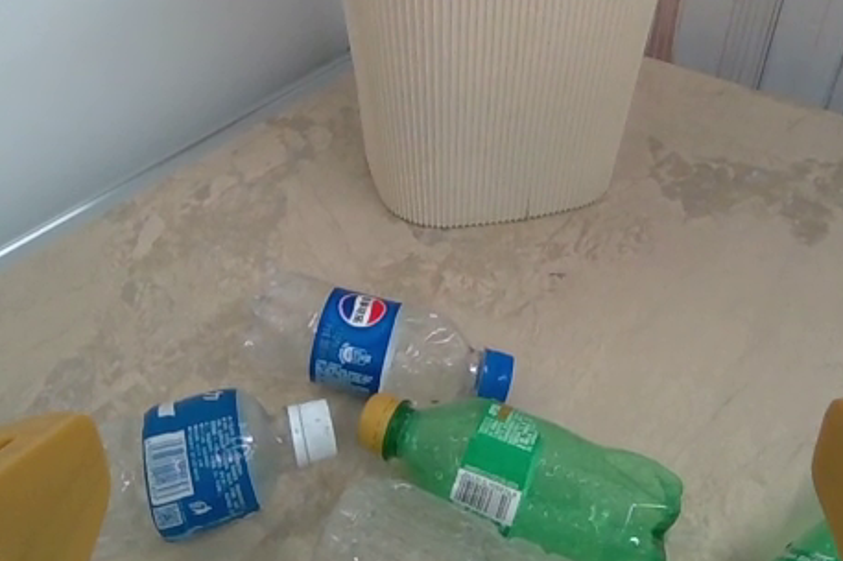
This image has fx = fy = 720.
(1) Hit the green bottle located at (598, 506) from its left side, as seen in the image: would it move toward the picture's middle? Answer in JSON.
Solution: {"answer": "no"}
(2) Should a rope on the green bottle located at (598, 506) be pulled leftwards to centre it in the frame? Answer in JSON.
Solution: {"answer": "yes"}
